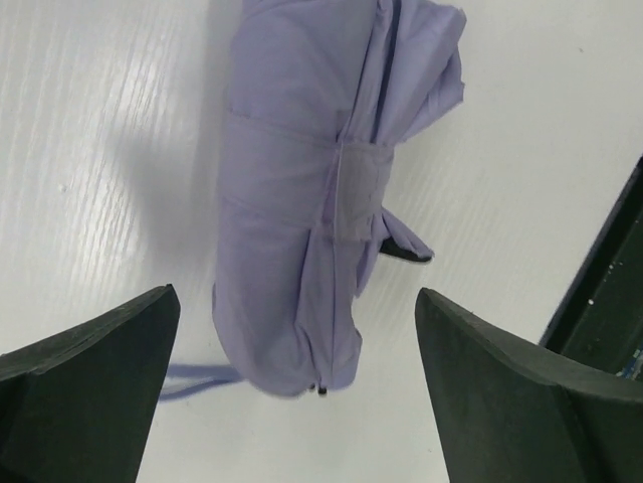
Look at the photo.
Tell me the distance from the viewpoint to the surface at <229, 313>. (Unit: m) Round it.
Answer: 0.16 meters
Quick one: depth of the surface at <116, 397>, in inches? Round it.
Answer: 4 inches
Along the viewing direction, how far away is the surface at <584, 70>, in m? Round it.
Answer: 0.22 meters
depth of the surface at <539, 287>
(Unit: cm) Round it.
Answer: 26 centimeters
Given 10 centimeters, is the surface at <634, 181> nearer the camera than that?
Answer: no
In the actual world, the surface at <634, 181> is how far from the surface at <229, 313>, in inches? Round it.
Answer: 10 inches
